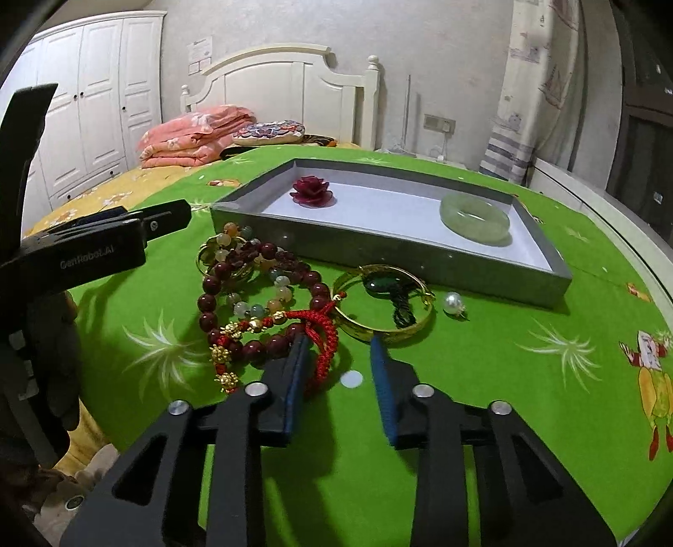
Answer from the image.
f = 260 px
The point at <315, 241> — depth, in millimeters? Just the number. 175
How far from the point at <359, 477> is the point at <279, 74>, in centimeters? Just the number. 174.0
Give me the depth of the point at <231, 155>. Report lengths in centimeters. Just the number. 111.0
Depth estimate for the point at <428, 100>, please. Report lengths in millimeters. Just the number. 1078
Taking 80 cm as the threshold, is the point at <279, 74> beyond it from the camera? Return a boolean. True
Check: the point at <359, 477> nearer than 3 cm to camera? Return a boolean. False
